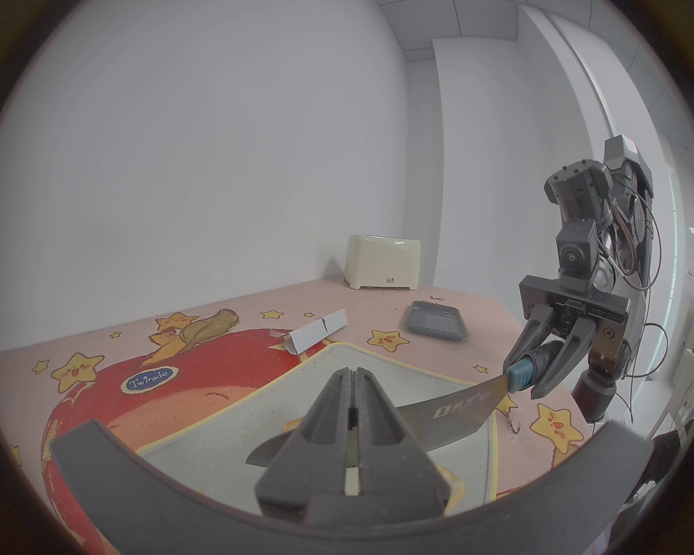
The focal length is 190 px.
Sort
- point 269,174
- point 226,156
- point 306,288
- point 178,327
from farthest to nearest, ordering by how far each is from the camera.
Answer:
1. point 306,288
2. point 269,174
3. point 226,156
4. point 178,327

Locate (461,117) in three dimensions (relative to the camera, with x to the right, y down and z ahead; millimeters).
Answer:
(822, -1160, 979)

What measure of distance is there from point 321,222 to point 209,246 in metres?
0.364

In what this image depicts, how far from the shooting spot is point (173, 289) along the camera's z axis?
0.863 ft

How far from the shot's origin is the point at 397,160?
1119mm

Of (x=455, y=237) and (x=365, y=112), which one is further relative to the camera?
(x=455, y=237)

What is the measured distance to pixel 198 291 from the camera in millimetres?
308

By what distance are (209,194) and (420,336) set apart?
18.14 inches

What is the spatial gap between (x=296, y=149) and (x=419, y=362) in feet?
1.876

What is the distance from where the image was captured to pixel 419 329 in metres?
0.287

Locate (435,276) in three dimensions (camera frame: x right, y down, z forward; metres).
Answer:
(0.632, -0.002, 1.300)

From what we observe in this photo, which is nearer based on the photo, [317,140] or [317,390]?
[317,390]

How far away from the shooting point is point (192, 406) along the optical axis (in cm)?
11.1

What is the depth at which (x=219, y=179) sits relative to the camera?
1.003 ft

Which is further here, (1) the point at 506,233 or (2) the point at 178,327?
(1) the point at 506,233

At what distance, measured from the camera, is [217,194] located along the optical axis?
0.310 metres

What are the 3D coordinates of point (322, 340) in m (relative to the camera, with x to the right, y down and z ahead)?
(-0.035, 0.089, 0.255)

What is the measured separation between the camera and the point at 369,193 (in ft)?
2.804

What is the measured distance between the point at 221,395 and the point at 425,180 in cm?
155.6

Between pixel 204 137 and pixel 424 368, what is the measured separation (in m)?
0.527

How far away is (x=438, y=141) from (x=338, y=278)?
131.5 cm

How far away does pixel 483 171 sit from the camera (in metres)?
0.997

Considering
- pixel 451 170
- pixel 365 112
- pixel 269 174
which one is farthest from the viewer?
pixel 451 170
